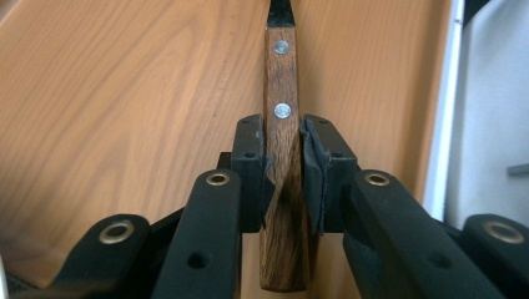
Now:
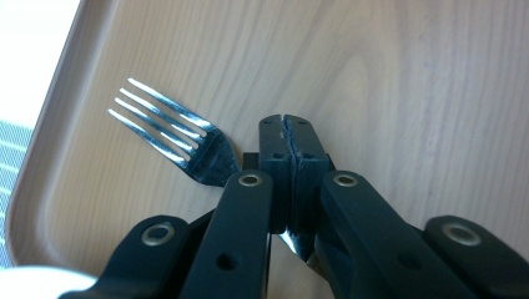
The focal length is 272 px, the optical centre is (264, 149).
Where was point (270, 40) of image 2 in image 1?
[133, 16]
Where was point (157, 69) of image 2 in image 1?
[44, 33]
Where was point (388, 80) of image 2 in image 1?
[204, 42]
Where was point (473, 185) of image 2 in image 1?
[244, 108]
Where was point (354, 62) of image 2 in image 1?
[185, 31]
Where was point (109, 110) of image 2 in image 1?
out of view
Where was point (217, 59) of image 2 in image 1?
[92, 27]
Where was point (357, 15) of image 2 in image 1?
[195, 2]
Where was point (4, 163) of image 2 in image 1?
out of view
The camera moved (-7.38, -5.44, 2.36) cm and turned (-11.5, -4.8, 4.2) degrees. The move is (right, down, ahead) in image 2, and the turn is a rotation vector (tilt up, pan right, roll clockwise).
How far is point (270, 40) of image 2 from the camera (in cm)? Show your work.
Match in image 1: (133, 16)
Lens distortion: small
Corrected for the turn = (133, 16) rotated by (11.5, 4.8, -4.2) degrees = (134, -42)
Parallax in x = 134 - 270 = -136 px
Pixels from centre = 134 - 264 = -130 px
Depth = (focal length * move right - pixels from centre * move ahead) / parallax = (272 * (-7.38) - (-130) * 2.36) / (-136) = (-2007.36 - (-306.8)) / (-136) = -1700.56 / (-136) = 12.5 cm
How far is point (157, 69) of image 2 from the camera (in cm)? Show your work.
Match in image 1: (44, 33)
Lens distortion: small
Corrected for the turn = (44, 33) rotated by (11.5, 4.8, -4.2) degrees = (49, -11)
Parallax in x = 49 - 157 = -108 px
Pixels from centre = 49 - 264 = -215 px
Depth = (focal length * move right - pixels from centre * move ahead) / parallax = (272 * (-7.38) - (-215) * 2.36) / (-108) = (-2007.36 - (-507.4)) / (-108) = -1499.96 / (-108) = 13.9 cm
